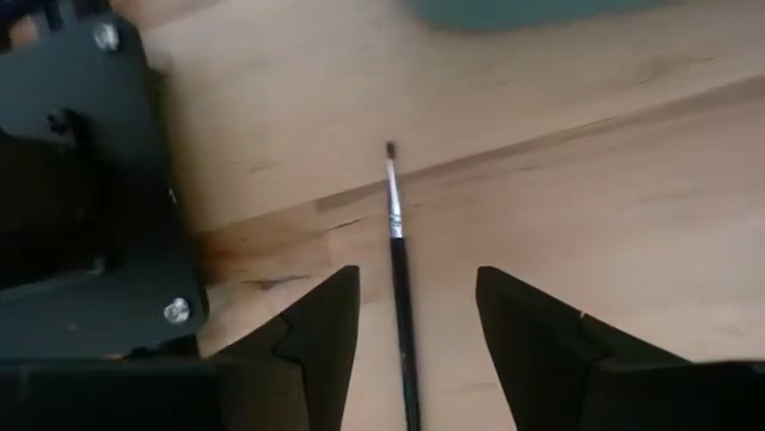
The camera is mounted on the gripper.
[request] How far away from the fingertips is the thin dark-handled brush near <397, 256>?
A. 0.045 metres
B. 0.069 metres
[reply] A.
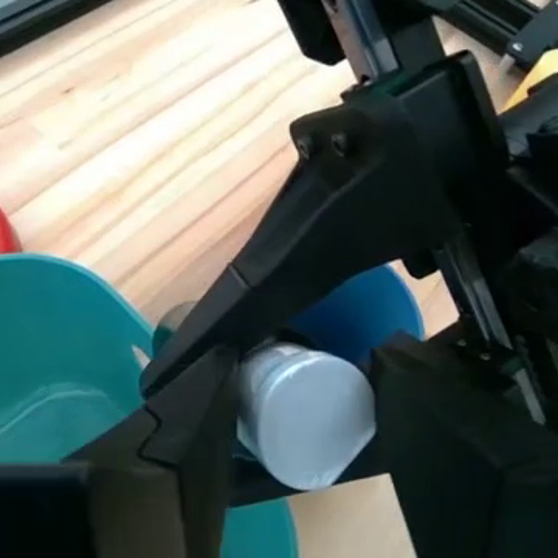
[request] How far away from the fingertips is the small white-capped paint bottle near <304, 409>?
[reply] 0.013 metres.
